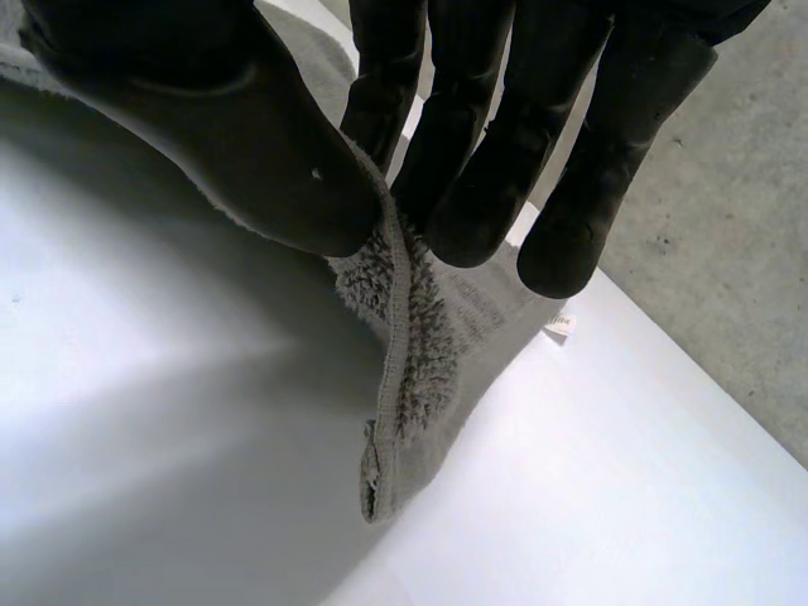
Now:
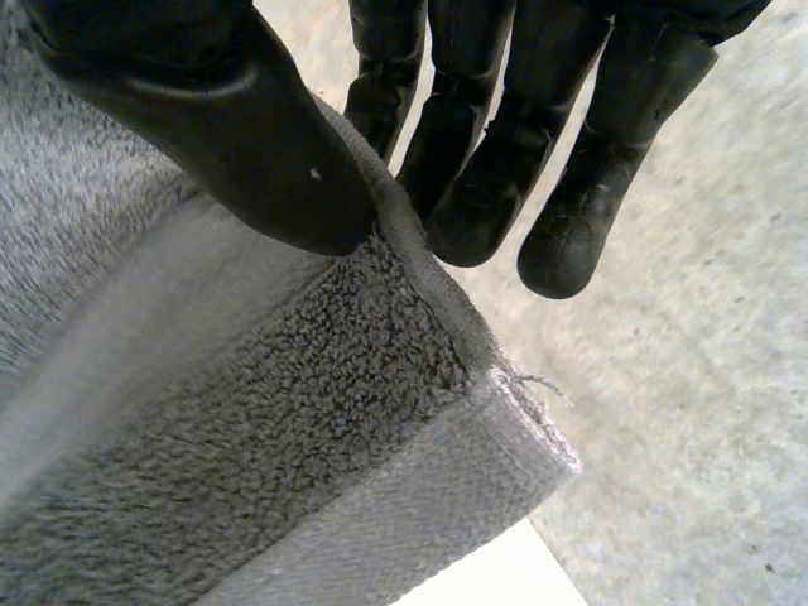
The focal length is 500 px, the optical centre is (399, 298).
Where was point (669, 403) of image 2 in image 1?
out of view
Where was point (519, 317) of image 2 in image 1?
[763, 217]
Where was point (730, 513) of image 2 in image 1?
out of view
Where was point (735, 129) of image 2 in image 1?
out of view
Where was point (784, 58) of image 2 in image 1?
out of view
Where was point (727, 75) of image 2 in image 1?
out of view
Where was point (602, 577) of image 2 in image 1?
out of view
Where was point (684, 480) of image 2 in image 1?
out of view
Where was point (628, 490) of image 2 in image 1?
out of view
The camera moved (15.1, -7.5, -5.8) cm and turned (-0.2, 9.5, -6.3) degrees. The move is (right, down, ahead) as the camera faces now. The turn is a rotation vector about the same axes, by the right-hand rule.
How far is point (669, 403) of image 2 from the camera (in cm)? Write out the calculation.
In image 1: out of view, so can't triangulate
Estimated depth ≈ 57.2 cm
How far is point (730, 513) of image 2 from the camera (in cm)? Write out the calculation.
In image 1: out of view, so can't triangulate
Estimated depth ≈ 55.4 cm
